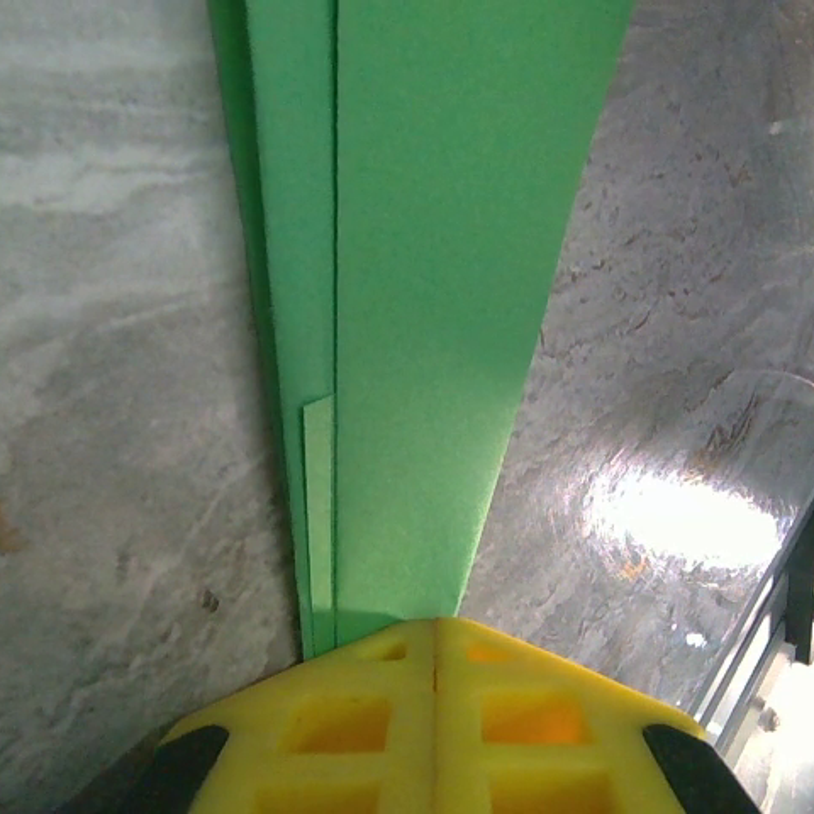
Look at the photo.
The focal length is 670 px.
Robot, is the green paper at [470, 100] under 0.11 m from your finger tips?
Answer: Yes
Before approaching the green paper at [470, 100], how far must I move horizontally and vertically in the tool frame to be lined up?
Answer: Right by 0.004 m and up by 0.071 m
